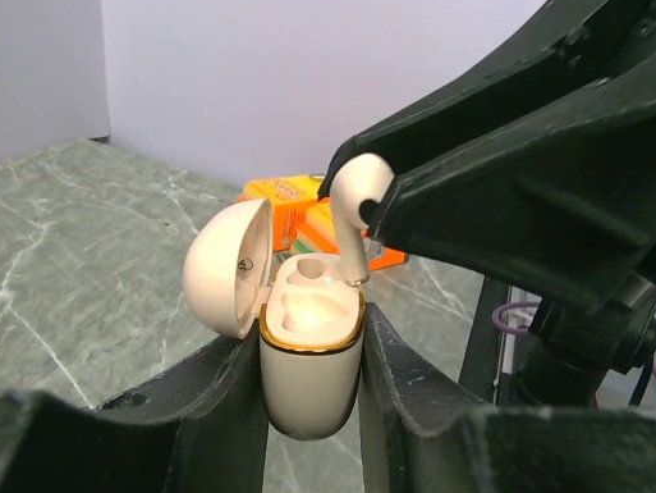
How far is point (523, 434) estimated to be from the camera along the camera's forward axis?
1.28 inches

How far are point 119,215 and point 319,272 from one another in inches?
23.26

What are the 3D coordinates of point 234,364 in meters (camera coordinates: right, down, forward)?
(-0.018, 0.022, 0.095)

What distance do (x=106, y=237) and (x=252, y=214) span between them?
0.549 metres

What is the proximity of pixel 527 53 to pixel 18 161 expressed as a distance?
2.619 feet

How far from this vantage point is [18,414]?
0.034m

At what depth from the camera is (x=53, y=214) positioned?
632mm

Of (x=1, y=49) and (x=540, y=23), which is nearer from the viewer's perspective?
(x=540, y=23)

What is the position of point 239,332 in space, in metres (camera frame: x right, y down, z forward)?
(-0.018, 0.018, 0.103)

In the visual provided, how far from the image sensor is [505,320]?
1.885ft

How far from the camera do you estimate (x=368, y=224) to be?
10.8cm

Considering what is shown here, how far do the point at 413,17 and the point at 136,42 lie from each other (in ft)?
1.470

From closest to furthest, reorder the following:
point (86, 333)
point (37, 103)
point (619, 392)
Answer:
point (86, 333) → point (619, 392) → point (37, 103)

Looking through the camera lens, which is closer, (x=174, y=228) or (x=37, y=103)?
(x=174, y=228)

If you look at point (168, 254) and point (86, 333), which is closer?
point (86, 333)

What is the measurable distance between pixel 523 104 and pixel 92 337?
433 millimetres

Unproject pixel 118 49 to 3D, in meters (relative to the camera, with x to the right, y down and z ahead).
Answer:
(-0.341, -0.320, 0.819)

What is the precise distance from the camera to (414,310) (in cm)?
56.4

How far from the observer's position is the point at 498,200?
0.380 feet

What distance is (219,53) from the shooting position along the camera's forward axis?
2.473 ft

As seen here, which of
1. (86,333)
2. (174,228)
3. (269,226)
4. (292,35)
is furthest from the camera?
(292,35)

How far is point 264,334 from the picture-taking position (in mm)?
106

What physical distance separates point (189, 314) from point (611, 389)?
432 mm
